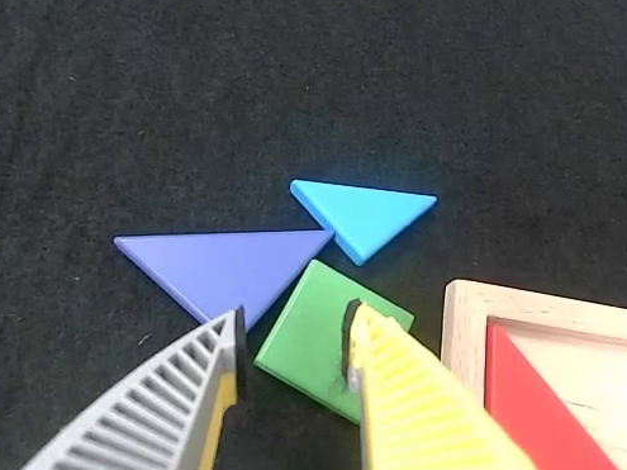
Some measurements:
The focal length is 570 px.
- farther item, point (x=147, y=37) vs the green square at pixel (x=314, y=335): point (x=147, y=37)
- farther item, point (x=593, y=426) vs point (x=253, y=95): point (x=253, y=95)
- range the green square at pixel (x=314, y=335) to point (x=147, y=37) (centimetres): 12
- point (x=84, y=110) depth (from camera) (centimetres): 19
